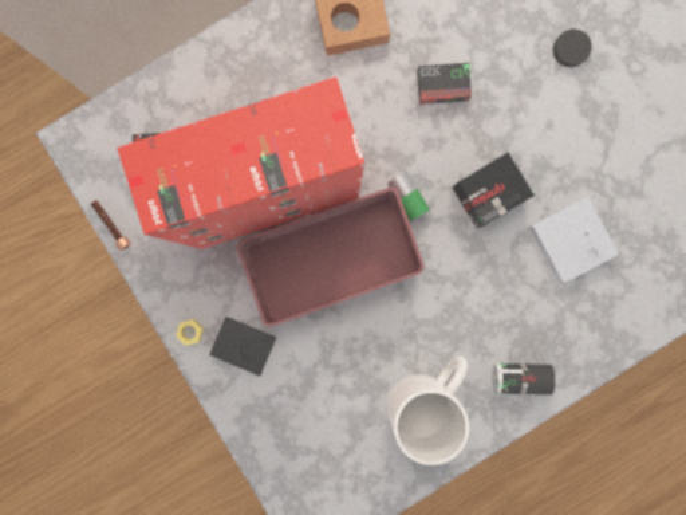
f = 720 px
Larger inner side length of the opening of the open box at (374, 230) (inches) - 7 inches
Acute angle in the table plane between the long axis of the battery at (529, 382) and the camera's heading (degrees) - 90°
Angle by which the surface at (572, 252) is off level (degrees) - 0°
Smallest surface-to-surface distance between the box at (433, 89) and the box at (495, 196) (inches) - 3 inches
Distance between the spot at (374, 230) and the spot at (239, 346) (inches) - 8 inches
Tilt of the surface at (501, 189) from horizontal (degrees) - 0°
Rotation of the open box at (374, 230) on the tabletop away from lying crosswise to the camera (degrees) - 20°
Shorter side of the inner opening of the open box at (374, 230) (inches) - 3 inches
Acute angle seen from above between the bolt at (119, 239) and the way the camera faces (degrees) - 37°
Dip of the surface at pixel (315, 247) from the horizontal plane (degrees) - 0°
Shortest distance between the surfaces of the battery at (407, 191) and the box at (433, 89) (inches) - 3 inches
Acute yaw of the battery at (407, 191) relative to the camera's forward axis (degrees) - 33°
